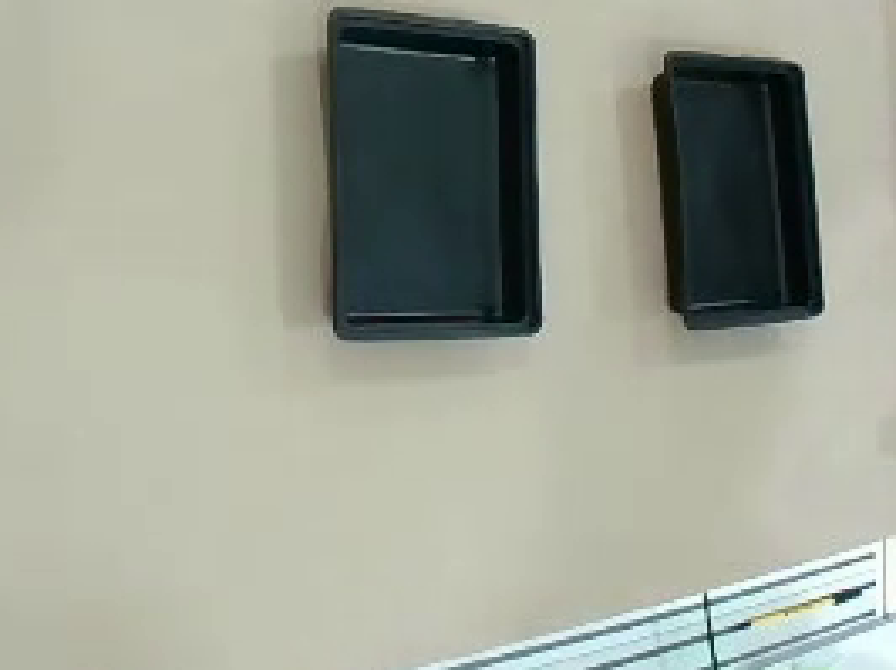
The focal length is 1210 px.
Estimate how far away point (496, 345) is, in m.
0.755
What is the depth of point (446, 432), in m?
0.735
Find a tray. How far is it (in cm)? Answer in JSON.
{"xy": [426, 95], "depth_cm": 72.7}
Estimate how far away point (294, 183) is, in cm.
68.6
